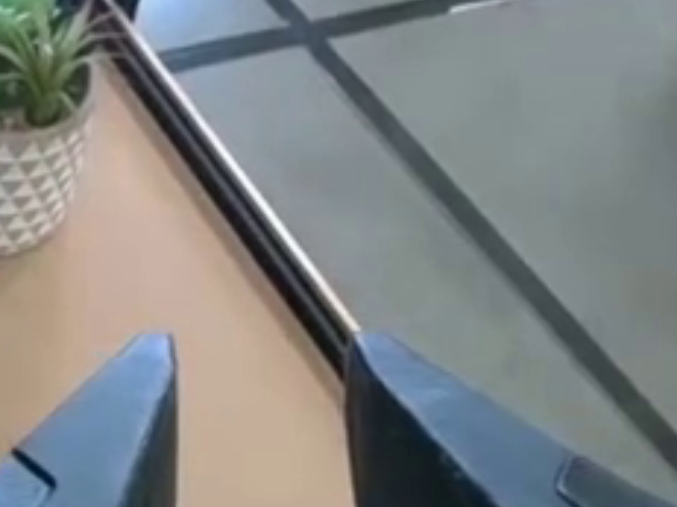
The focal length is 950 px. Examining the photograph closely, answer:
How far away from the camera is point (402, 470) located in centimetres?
9.0

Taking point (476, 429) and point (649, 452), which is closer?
point (476, 429)

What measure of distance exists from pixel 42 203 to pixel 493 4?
259.9 centimetres

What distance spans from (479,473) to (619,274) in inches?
96.17

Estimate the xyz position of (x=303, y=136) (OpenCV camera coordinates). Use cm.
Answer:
(-9.2, -28.6, 235.3)

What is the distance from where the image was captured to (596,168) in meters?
2.673

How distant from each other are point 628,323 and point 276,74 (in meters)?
1.036

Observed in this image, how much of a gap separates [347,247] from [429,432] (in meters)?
2.085

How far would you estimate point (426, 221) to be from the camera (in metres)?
2.309

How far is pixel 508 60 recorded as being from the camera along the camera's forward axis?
2.877 m

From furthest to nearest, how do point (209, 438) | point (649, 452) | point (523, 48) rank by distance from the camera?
point (523, 48)
point (649, 452)
point (209, 438)

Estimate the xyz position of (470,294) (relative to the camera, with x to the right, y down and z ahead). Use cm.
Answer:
(28.4, 9.1, 220.9)

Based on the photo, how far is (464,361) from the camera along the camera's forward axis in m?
2.073

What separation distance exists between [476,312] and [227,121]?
0.727m

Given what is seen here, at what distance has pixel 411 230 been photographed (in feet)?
7.473

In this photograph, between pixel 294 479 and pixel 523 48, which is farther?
pixel 523 48

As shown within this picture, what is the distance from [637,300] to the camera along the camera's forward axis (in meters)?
2.389

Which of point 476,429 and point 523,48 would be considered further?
point 523,48

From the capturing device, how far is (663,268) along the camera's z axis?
2.503 m

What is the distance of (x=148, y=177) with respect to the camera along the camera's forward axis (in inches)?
30.67

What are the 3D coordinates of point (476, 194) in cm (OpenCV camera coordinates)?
(32.8, -14.5, 243.6)

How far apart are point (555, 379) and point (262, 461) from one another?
5.190 feet

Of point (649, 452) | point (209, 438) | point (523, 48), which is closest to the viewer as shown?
point (209, 438)
